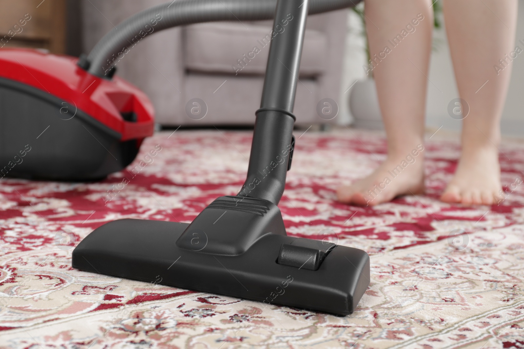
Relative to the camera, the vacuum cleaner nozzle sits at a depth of 66 centimeters.
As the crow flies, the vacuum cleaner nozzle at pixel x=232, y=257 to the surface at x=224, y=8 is 38 centimeters.
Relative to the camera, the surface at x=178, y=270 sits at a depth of 66 centimeters.
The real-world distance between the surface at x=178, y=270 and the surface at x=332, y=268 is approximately 14 centimeters.
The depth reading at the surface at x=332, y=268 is 64 centimeters.
